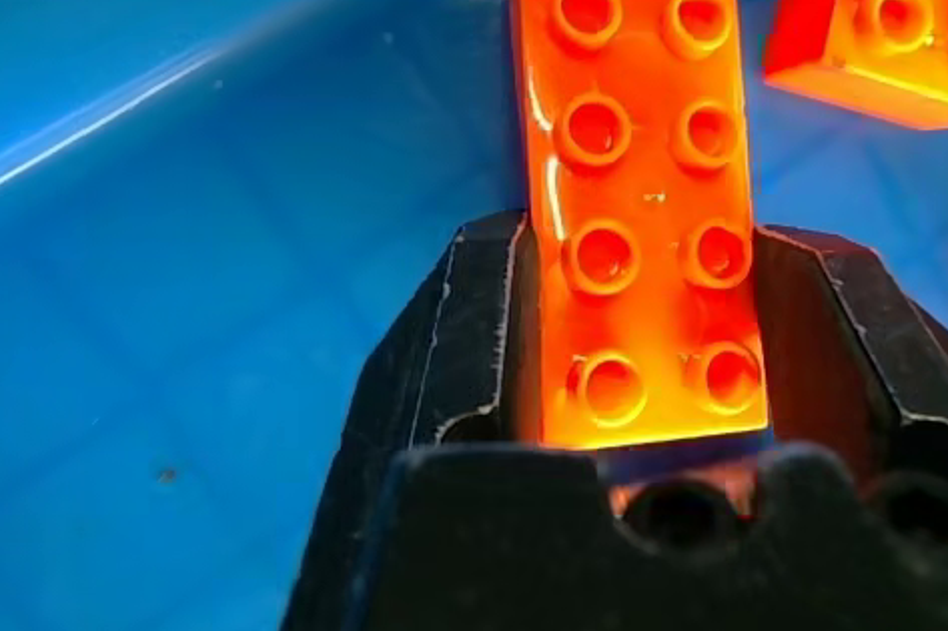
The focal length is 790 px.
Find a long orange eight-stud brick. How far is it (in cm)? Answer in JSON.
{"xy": [644, 255], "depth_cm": 11.1}
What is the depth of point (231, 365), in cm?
11.1
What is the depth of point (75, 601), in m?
0.106
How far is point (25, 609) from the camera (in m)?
0.105
